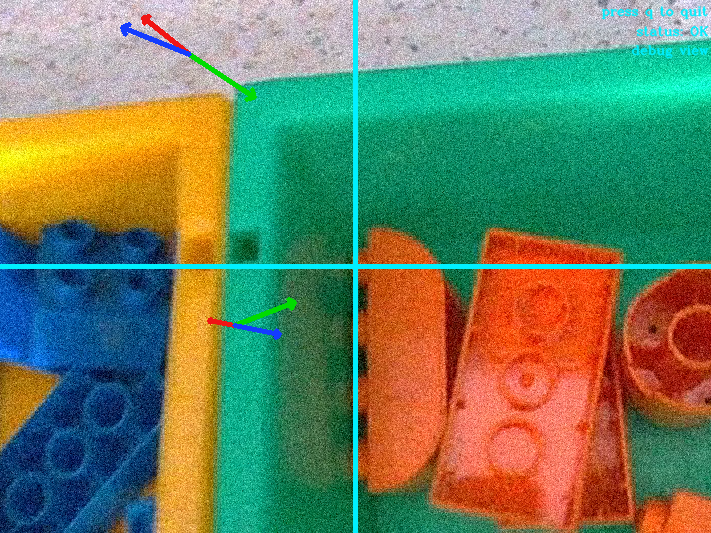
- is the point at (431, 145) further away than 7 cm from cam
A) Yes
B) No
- A
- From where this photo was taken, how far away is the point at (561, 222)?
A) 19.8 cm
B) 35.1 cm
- A
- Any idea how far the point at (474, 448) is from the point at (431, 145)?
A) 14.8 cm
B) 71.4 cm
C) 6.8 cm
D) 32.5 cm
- C
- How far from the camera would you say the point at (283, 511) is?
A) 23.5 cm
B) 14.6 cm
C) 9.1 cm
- B
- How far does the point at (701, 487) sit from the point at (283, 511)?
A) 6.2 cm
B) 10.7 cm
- B
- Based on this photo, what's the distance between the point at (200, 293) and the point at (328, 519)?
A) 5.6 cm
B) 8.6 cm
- A
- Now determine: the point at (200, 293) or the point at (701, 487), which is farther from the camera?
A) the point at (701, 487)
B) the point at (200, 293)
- A
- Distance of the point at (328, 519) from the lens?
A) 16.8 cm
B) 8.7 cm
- A
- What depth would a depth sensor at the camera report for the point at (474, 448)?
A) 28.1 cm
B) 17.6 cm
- B
